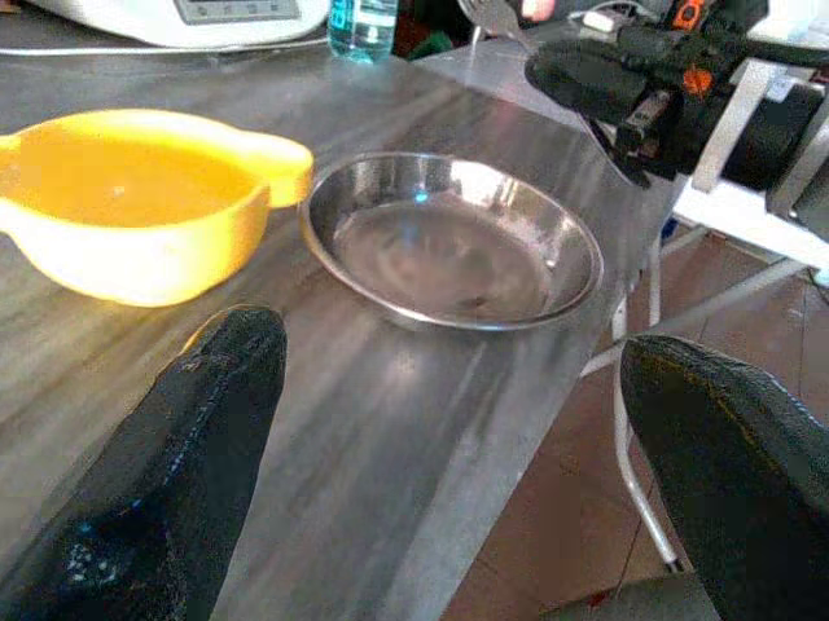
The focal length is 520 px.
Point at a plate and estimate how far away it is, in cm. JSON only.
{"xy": [545, 214], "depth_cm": 32.4}
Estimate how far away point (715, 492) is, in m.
0.074
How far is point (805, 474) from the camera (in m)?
0.061
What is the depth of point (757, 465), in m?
0.066
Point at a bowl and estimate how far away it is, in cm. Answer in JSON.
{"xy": [130, 194], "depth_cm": 25.0}
